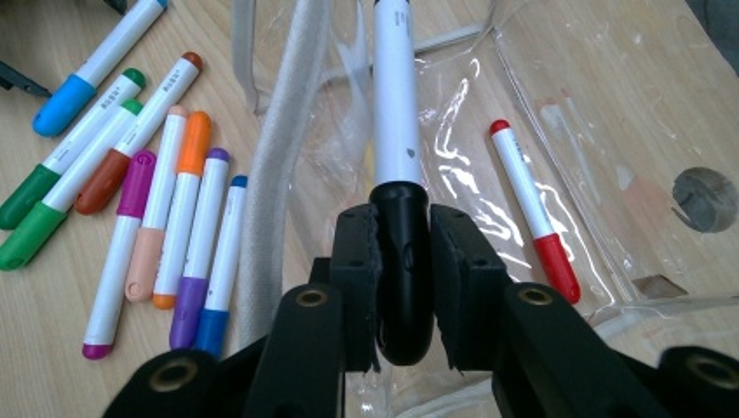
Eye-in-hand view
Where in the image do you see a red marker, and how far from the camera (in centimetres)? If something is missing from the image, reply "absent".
(527, 202), 26.2 cm
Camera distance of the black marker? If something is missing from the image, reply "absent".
~14.0 cm
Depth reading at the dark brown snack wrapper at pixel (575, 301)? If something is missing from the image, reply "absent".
absent
